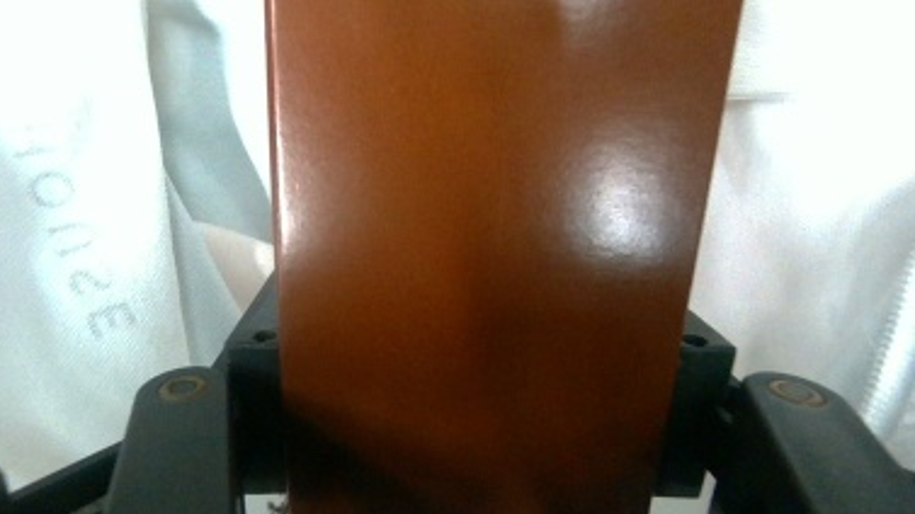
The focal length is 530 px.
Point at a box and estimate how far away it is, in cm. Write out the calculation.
Position in the image: (493, 258)
Opposite edges: (277, 269), (692, 269)
Size in the image = 692 − 277 = 415 px
True size ≈ 5.4 cm
Distance from the camera = focal length × true size ÷ size in the image = 530 × 5.4 ÷ 415 = 6.9 cm
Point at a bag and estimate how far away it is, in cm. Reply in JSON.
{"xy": [35, 224], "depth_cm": 12.1}
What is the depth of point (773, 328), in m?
0.146
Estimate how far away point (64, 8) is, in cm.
12.0
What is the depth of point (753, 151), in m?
0.143
